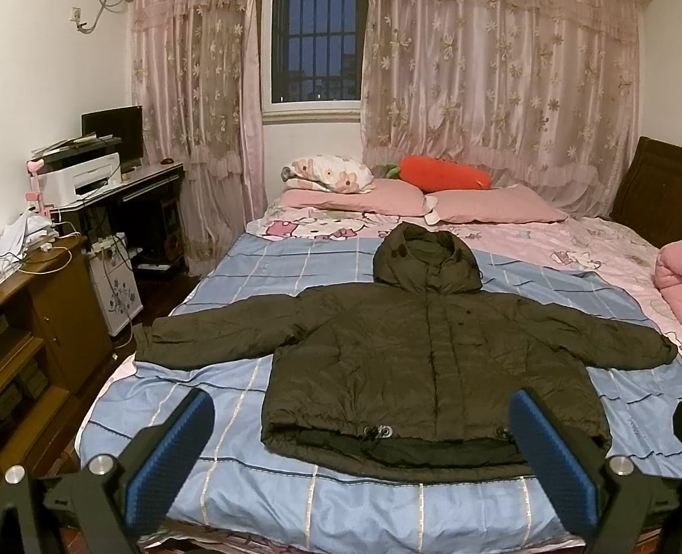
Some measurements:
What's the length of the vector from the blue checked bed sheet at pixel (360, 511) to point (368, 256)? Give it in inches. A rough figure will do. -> Just about 33 inches.
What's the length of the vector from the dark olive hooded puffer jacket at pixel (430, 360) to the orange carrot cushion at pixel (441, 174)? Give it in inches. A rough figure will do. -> Just about 51 inches.
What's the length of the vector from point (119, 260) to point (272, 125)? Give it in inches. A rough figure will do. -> Just about 43 inches.
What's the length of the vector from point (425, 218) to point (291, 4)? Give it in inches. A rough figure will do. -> Just about 58 inches.
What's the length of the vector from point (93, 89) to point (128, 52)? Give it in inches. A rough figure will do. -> Just about 15 inches.
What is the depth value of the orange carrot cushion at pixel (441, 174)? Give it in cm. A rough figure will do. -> Around 171 centimetres.
